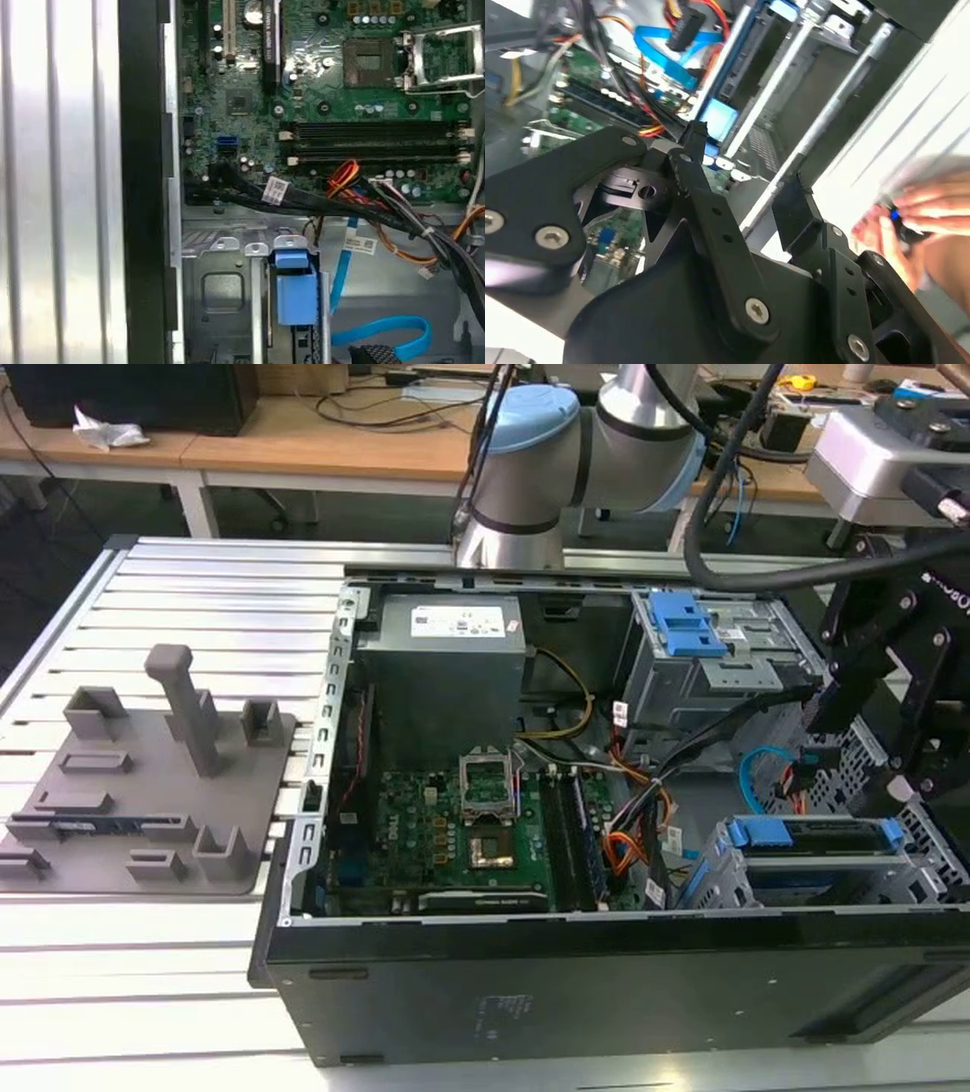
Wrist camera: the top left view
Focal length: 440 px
**What is the direct line distance between the disk at (289, 289) and the cage at (214, 289), in mm? No need to be exact. Just the number.**
166

**i need the depth for the disk at (289, 289)
In mm, please. No need to be exact. Just the number.**
227

**Please determine how far apart point (399, 77) and point (368, 116) are. In mm, please. No need to be exact. Just the number.**
43

